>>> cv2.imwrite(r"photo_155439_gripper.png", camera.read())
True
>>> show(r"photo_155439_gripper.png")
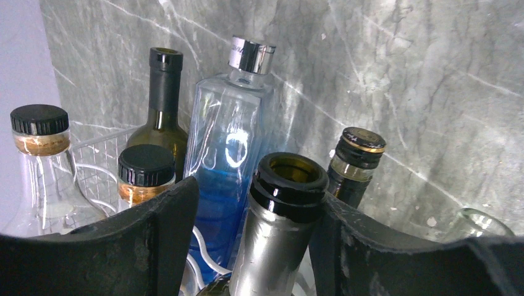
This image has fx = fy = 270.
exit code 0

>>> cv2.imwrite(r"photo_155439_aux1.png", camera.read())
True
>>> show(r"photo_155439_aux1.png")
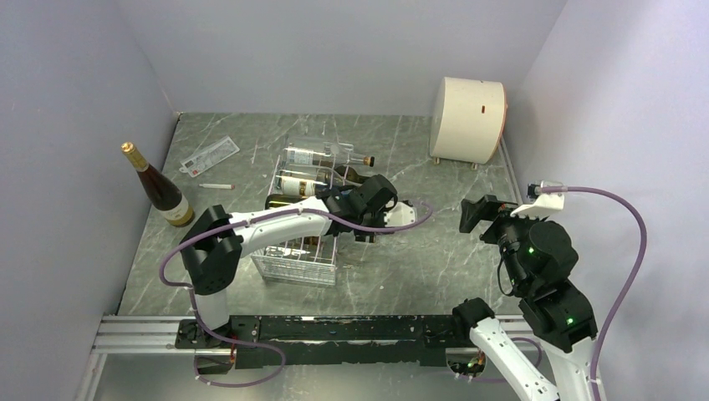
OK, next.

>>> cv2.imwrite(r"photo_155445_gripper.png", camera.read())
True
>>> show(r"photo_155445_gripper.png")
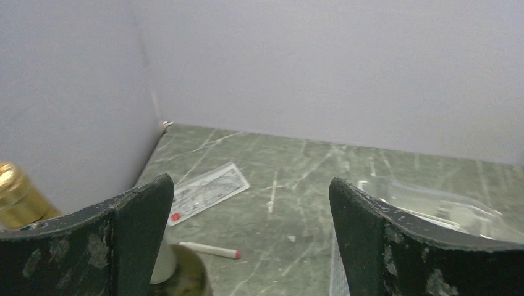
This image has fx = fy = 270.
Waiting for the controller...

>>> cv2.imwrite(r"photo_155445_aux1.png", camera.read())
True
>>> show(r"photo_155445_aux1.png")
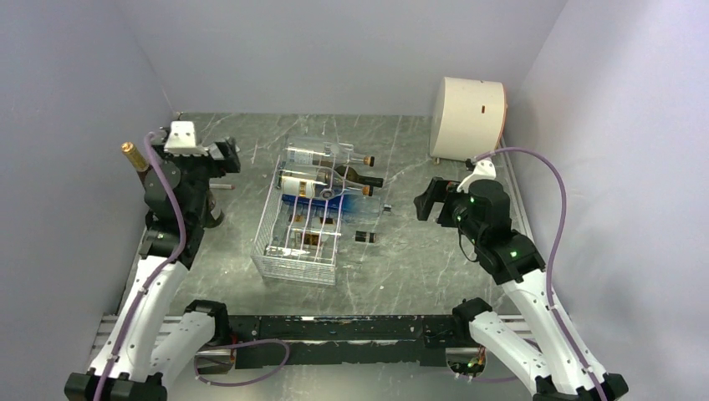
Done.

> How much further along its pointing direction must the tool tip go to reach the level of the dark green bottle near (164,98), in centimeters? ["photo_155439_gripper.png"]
About 12 cm.
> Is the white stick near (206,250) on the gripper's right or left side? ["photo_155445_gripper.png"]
Left.
